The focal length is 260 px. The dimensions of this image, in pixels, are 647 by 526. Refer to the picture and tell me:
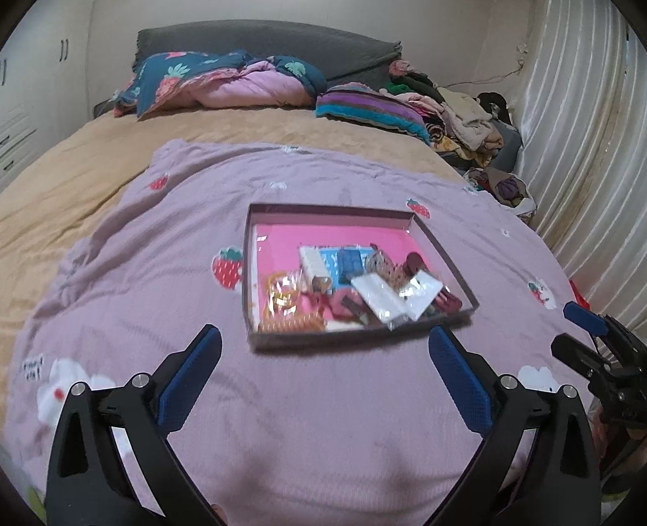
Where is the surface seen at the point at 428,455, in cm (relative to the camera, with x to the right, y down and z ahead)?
(10.6, 19.6, 18.9)

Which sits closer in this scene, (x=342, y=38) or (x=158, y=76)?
(x=158, y=76)

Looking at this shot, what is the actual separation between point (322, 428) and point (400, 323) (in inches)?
5.37

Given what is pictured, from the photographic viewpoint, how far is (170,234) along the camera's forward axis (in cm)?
33.2

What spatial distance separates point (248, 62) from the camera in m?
0.989

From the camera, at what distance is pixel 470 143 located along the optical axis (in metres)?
1.459

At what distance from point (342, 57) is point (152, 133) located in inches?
61.98

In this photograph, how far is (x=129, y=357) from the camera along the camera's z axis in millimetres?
199

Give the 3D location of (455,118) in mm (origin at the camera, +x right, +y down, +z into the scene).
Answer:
(944, -1026, 1440)

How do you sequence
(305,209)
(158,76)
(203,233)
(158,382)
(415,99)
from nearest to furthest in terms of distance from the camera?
(158,382) → (203,233) → (305,209) → (158,76) → (415,99)

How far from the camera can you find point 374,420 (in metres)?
0.216

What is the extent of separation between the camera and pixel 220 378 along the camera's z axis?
0.218 metres

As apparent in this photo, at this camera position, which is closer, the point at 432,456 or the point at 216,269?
the point at 432,456

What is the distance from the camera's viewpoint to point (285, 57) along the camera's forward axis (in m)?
1.012

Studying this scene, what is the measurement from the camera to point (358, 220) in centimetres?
44.6

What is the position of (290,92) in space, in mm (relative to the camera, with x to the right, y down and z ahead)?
(-168, -853, 1072)

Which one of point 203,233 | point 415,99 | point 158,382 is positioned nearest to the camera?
point 158,382

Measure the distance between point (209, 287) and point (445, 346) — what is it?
0.907 feet

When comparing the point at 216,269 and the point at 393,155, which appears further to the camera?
the point at 393,155

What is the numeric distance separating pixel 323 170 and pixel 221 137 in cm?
38.5

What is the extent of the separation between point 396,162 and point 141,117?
3.916ft

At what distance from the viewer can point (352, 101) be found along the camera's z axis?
105.5 cm

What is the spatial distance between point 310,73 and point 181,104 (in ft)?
2.189
